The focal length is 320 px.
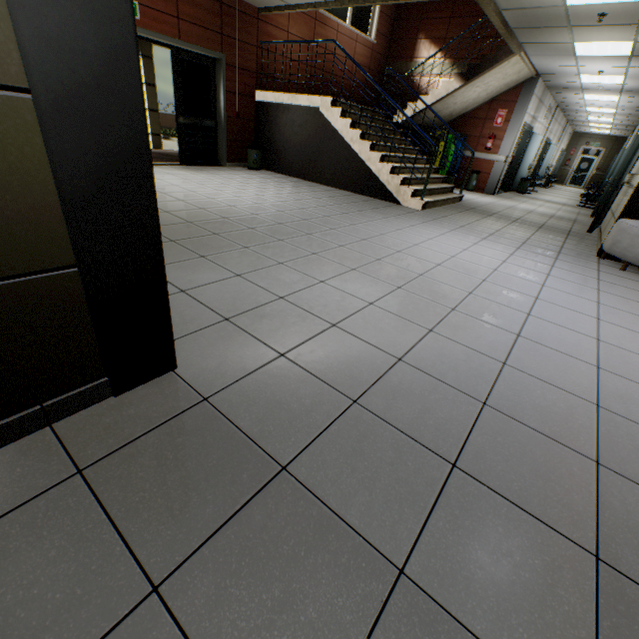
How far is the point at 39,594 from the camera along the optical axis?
0.83 meters

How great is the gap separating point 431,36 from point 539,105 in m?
4.32

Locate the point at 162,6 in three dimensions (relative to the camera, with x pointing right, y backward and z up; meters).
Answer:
(-2.91, -5.91, 5.79)

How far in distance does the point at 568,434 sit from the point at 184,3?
8.93m

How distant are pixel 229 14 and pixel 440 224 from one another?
21.2ft

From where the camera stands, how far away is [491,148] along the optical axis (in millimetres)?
10312

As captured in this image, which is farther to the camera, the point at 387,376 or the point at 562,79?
the point at 562,79

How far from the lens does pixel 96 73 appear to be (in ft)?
3.04

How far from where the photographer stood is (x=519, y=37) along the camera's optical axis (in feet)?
21.6

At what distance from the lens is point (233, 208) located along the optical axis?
15.1ft

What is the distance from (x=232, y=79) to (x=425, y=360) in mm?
8458

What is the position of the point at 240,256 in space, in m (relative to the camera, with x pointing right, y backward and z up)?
(-0.76, -3.04, 0.60)

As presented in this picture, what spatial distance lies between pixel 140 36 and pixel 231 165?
9.36ft

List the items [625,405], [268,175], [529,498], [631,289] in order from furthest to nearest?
1. [268,175]
2. [631,289]
3. [625,405]
4. [529,498]

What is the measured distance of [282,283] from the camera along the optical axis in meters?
2.65

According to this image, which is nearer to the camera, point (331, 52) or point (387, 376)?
point (387, 376)

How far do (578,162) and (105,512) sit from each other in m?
30.7

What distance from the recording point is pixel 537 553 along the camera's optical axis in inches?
42.4

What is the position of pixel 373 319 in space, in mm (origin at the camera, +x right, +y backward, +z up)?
(394, -2314, -4)

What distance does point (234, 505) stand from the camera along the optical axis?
108 centimetres

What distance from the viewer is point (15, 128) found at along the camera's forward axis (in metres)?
0.87

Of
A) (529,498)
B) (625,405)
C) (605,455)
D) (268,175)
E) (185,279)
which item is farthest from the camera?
(268,175)

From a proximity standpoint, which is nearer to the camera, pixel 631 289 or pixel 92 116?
pixel 92 116
